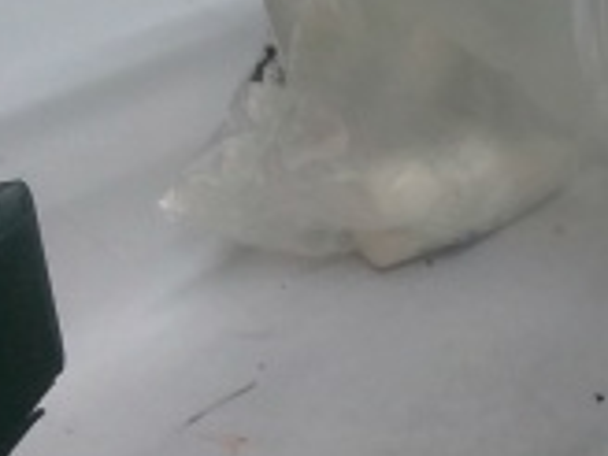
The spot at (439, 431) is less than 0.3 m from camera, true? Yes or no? Yes
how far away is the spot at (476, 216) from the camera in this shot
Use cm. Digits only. 26.0
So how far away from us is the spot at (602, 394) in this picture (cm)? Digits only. 21.9
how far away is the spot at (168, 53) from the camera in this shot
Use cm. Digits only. 34.7
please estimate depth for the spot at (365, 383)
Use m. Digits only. 0.224
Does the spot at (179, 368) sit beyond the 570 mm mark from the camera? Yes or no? No
